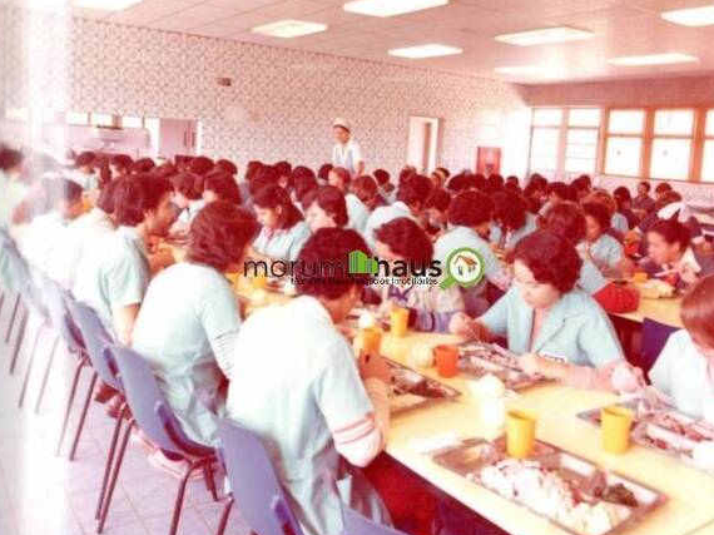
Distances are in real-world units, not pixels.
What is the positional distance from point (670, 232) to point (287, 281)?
188 centimetres

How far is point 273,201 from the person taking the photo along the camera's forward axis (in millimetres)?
3761

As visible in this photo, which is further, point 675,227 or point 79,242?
point 675,227

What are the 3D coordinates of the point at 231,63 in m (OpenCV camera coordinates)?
(-1.42, -2.31, 8.13)

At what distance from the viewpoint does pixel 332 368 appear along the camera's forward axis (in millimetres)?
1422

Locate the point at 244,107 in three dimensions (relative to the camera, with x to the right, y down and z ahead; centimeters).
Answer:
(-130, -186, 834)

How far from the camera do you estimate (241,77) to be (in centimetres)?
824

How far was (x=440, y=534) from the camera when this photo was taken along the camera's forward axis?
80.3 inches

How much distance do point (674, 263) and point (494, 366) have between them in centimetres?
208

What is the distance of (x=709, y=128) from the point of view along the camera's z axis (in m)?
9.09

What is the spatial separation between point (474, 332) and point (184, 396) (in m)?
0.96

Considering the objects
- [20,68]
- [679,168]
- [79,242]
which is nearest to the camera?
[20,68]

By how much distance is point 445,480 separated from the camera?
1341 mm

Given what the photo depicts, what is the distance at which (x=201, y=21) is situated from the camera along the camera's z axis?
22.6 feet

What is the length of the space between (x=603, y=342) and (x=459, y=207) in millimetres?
1392

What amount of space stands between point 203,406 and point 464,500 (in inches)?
35.5

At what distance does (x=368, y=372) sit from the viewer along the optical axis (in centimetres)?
178

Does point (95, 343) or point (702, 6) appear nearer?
point (95, 343)

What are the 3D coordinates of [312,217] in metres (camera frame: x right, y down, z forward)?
(-0.23, -0.26, 3.70)

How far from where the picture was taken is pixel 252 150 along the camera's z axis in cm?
853

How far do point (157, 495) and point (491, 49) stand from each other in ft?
20.3

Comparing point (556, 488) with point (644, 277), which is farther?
point (644, 277)

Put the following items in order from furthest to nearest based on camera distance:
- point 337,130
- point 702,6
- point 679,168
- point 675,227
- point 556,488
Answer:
point 679,168 → point 337,130 → point 702,6 → point 675,227 → point 556,488
